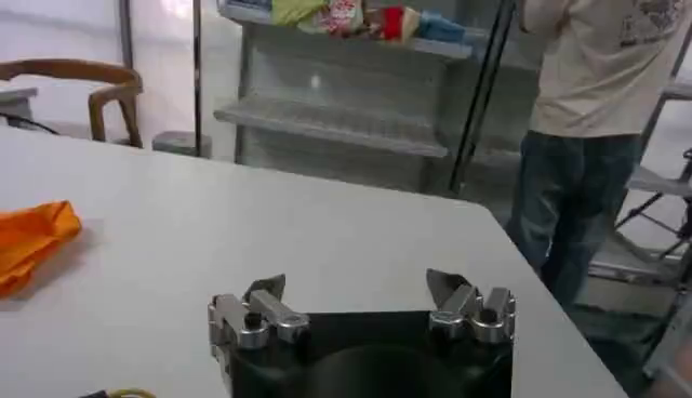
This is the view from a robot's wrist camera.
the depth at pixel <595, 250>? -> 119.7 centimetres.
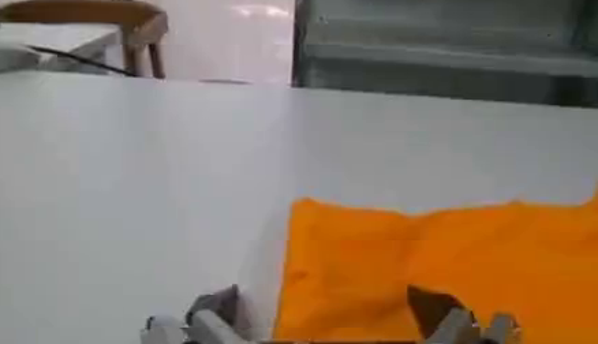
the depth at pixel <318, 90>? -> 58.1 centimetres.
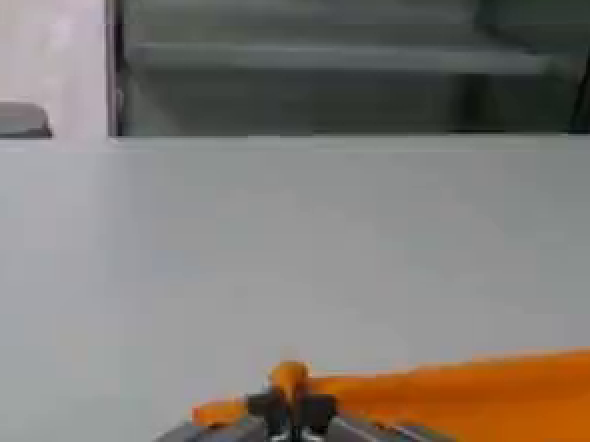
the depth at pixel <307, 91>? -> 169.6 centimetres.
